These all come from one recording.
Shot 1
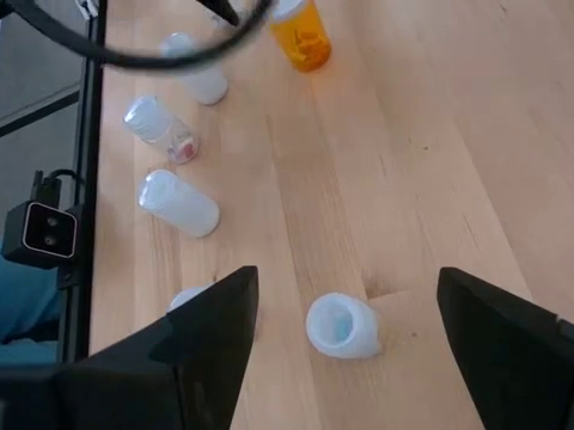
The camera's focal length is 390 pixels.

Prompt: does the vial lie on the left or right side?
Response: left

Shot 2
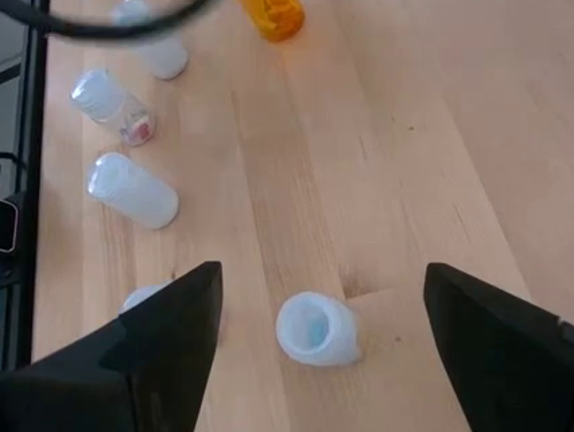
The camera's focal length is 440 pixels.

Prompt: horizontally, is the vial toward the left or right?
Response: left

